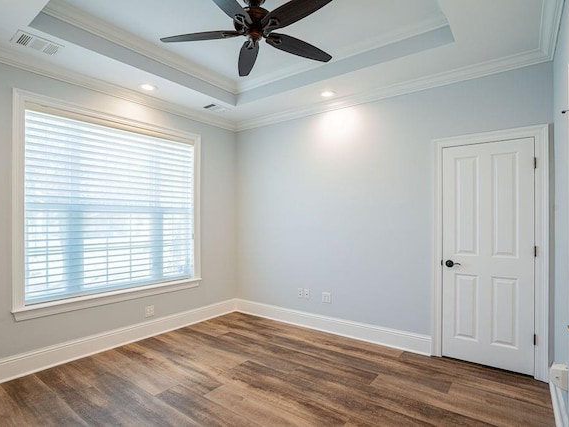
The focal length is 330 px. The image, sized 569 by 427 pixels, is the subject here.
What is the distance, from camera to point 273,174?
4.51m

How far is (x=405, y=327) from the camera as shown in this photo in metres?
3.45

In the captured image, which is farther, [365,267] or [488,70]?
[365,267]

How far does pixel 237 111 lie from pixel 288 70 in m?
1.00

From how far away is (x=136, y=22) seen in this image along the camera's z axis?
276 cm

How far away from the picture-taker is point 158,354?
3283 millimetres

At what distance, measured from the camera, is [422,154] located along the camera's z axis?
3379mm

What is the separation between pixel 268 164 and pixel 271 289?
5.59 ft

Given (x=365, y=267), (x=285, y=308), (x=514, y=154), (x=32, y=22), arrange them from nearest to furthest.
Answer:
(x=32, y=22)
(x=514, y=154)
(x=365, y=267)
(x=285, y=308)

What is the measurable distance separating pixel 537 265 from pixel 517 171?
2.62 feet

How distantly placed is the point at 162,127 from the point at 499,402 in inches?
162

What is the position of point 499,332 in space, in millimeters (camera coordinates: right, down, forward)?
(1881, 1043, 2987)

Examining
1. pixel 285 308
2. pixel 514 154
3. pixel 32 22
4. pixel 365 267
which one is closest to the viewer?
pixel 32 22

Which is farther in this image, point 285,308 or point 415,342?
point 285,308

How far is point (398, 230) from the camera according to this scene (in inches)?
138

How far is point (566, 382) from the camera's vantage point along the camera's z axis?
6.67 ft

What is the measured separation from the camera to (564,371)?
204 cm

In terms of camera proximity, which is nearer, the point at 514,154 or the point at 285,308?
the point at 514,154

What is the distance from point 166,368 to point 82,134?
2.39 metres

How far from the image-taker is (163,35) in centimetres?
298

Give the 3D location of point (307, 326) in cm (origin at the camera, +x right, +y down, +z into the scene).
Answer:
(28, 140, 414)

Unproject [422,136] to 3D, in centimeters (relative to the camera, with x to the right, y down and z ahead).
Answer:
(138, -77, 339)

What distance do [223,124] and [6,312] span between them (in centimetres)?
323
